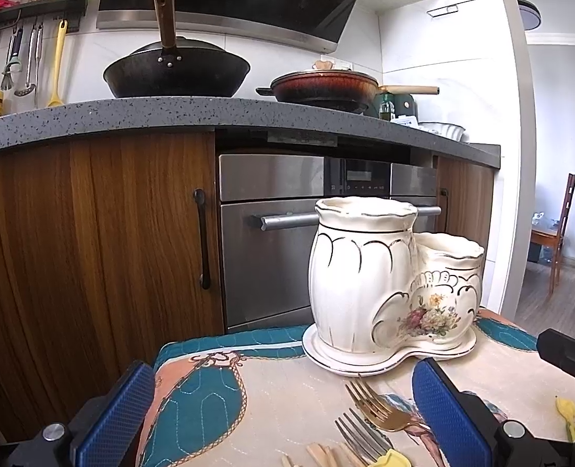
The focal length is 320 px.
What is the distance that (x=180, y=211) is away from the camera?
45.1 centimetres

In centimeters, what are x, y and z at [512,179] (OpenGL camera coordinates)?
(80.6, 22.1, -94.2)

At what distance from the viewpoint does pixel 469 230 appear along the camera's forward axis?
94.5 cm

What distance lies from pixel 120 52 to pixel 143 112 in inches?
27.21

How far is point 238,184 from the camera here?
19.50 inches

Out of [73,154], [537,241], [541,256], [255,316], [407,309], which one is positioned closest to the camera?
[407,309]

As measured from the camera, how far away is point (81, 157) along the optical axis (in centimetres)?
35.9

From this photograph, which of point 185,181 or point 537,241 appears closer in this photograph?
point 185,181

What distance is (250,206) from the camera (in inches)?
20.19

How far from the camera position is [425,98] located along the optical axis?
1214mm

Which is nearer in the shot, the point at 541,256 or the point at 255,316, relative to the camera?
the point at 255,316

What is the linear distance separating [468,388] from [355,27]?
5.005ft

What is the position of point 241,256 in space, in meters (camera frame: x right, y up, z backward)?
(-0.074, -0.037, -0.517)

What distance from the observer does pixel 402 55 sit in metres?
1.265

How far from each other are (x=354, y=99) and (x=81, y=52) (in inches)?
33.11

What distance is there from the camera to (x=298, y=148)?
0.685 meters

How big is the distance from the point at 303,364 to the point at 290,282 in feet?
0.978

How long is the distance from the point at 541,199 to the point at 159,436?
380.5 centimetres

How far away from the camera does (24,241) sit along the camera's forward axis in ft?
1.076

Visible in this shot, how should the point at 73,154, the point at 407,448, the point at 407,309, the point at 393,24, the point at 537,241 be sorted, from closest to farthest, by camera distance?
the point at 407,448 → the point at 407,309 → the point at 73,154 → the point at 393,24 → the point at 537,241

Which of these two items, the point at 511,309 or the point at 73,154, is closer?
the point at 73,154

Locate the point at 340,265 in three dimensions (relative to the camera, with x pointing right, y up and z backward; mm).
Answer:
(40, -24, -236)

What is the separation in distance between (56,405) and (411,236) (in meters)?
0.559
